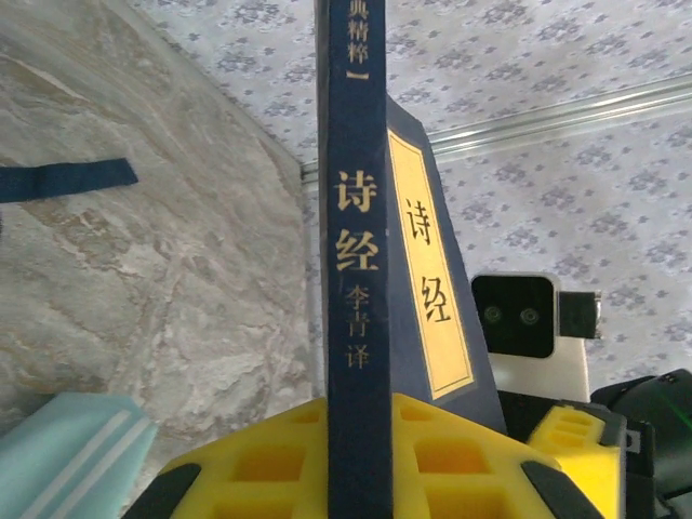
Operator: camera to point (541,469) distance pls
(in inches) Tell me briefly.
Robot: Point (541,469) is at a depth of 2.4 inches.
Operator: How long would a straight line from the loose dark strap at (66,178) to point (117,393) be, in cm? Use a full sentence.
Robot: distance from the loose dark strap at (66,178) to point (117,393) is roughly 17.4 centimeters
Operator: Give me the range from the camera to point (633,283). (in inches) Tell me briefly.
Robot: Point (633,283) is at a depth of 25.3 inches.
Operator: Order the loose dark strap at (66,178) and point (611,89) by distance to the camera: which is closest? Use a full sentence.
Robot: From the camera's viewpoint, the closer of the loose dark strap at (66,178) and point (611,89) is the loose dark strap at (66,178).
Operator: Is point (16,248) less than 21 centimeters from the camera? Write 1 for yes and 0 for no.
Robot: 0
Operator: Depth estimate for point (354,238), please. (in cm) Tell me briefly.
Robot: Looking through the camera, point (354,238) is about 6.1 centimeters away.
